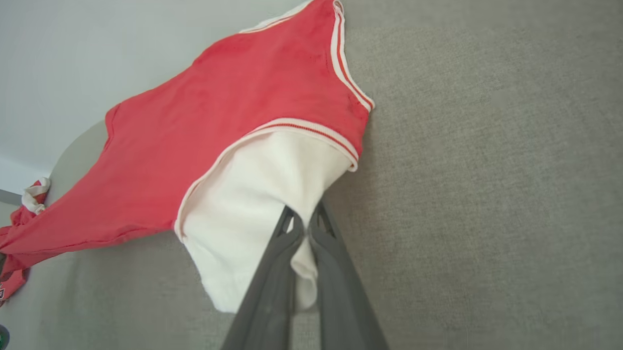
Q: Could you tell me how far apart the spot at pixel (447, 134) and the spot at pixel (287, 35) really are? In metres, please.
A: 0.200 metres.
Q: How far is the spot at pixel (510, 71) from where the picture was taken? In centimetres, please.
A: 17.7 centimetres.
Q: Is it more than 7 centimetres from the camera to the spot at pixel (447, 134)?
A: Yes.
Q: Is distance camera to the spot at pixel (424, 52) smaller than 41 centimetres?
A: Yes.
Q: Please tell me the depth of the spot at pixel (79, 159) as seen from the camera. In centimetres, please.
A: 46.9 centimetres.
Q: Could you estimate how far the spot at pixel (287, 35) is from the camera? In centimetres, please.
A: 27.8 centimetres.
